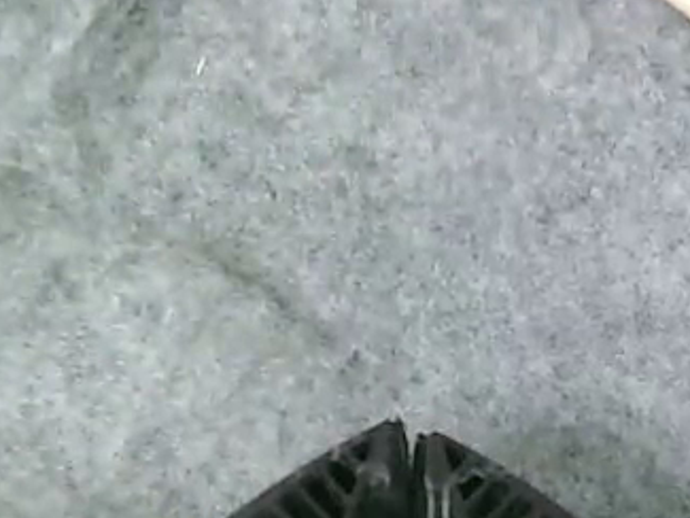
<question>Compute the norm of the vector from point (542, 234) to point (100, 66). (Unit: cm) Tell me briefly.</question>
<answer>Straight-line distance, point (542, 234) to point (100, 66): 8.4 cm.</answer>
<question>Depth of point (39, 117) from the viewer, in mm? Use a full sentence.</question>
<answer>The z-distance from the camera to point (39, 117) is 176 mm.</answer>
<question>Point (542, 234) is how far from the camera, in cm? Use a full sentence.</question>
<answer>From where the picture was taken, point (542, 234) is about 17.0 cm away.</answer>
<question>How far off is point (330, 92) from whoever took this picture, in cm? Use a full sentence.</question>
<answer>Point (330, 92) appears at a camera distance of 17.9 cm.</answer>
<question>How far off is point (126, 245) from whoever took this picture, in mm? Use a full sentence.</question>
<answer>From the viewpoint of this photo, point (126, 245) is 169 mm away.</answer>
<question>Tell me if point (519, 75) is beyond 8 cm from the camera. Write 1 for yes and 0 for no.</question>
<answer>1</answer>
